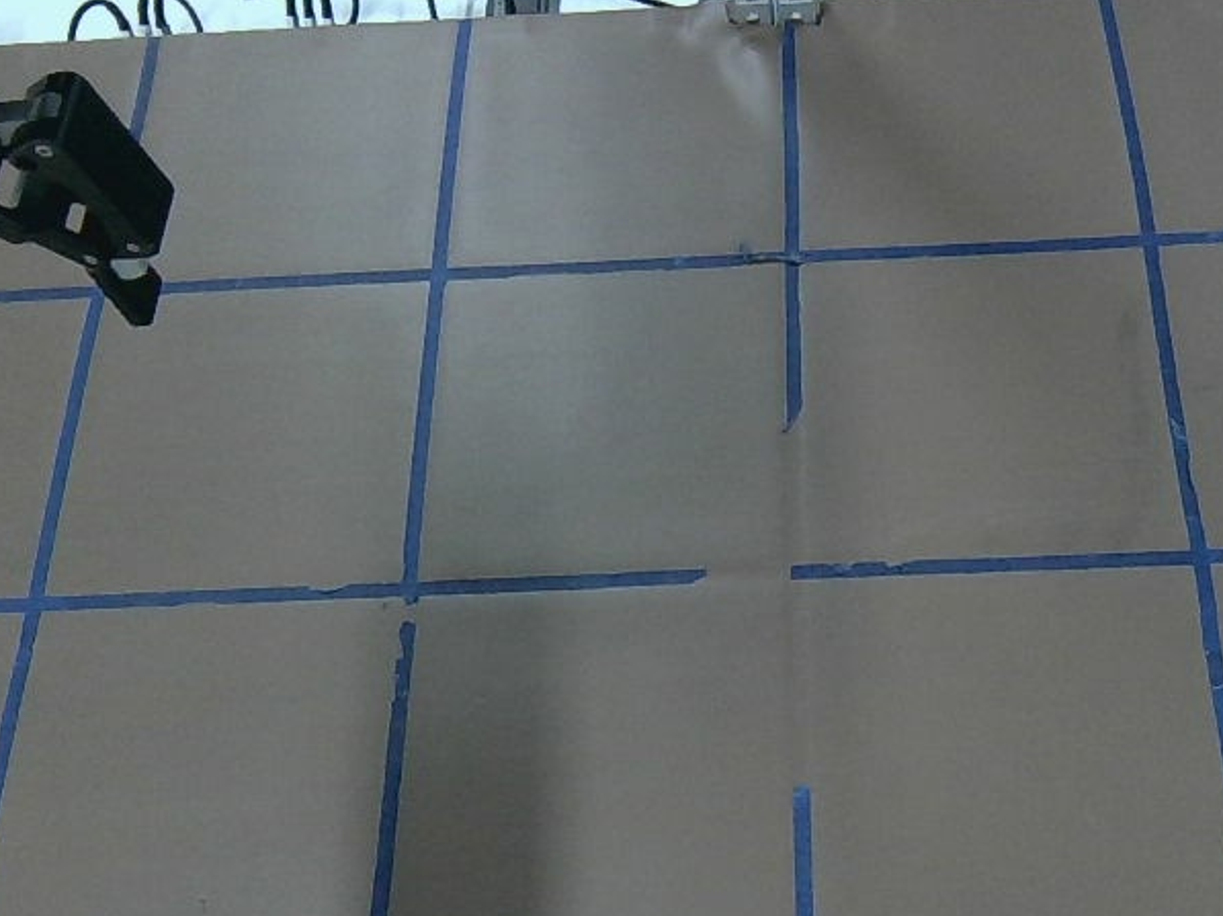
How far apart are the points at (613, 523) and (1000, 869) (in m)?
0.32
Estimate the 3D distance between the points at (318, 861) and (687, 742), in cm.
22.3
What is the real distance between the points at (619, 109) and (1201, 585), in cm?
53.9
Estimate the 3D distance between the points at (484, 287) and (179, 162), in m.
0.26
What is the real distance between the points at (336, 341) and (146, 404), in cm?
13.2
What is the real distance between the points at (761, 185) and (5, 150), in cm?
63.2
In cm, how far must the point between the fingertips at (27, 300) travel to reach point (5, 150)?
10.5
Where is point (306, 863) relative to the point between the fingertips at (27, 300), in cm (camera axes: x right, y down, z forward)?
1.0, 26.4, 29.2
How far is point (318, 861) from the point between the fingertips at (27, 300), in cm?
39.5
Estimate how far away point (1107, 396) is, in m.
0.92
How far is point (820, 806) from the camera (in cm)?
82.2
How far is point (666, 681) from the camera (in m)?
0.86
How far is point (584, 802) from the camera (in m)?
0.83
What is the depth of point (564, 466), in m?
0.92
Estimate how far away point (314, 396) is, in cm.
95.5
